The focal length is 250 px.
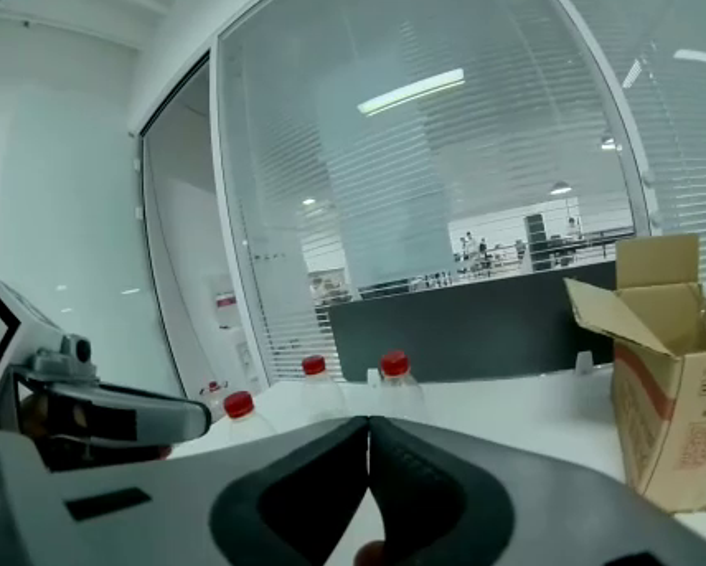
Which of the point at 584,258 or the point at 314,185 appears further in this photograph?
the point at 314,185

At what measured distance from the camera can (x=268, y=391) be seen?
789mm

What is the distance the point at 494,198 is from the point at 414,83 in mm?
393

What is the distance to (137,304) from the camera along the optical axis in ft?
4.07

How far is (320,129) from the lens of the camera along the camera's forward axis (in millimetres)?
724

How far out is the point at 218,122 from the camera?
886mm

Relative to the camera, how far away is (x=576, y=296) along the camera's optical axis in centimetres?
27.6

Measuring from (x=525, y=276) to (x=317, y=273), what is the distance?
0.59 m

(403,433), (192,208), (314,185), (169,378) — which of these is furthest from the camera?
(192,208)

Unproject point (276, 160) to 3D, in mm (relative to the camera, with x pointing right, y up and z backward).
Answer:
(-270, 428, -812)

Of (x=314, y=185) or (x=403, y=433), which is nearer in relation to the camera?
(x=403, y=433)

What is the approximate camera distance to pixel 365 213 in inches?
27.91

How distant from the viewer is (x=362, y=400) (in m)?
0.61

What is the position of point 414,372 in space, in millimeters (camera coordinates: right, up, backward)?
(163, -237, -623)

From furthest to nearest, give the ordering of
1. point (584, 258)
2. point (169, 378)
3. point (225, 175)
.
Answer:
1. point (169, 378)
2. point (225, 175)
3. point (584, 258)

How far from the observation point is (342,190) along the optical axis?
728 mm

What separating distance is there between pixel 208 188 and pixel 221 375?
1676 mm

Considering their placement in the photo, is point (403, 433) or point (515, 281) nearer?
point (403, 433)

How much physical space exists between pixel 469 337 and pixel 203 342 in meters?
1.94

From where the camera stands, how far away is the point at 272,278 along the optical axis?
2.882 feet

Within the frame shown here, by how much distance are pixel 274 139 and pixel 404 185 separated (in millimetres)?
509

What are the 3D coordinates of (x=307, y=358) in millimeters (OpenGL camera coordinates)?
(-65, -107, -341)

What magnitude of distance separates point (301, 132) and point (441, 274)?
63.8 cm
